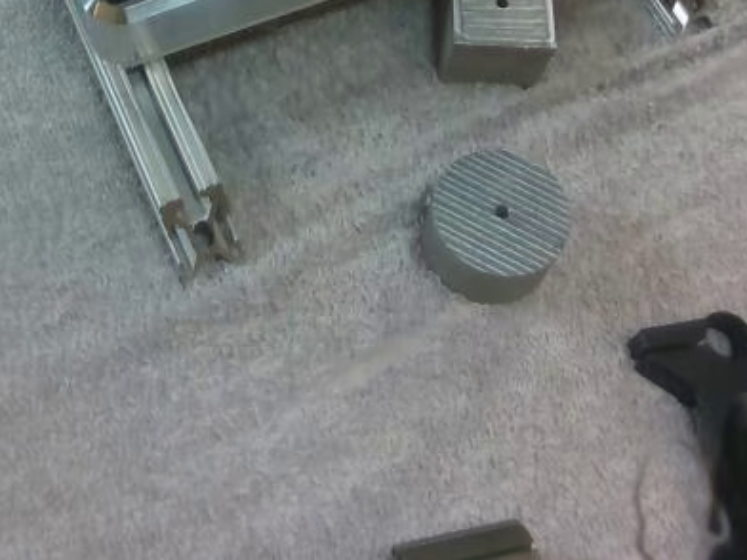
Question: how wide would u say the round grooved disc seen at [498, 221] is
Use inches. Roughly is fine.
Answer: 2 inches

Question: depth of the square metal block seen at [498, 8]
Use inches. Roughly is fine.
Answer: 18 inches

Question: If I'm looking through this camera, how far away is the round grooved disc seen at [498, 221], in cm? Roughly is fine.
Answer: 41 centimeters

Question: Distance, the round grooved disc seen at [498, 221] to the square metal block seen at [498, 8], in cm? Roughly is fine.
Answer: 9 centimeters

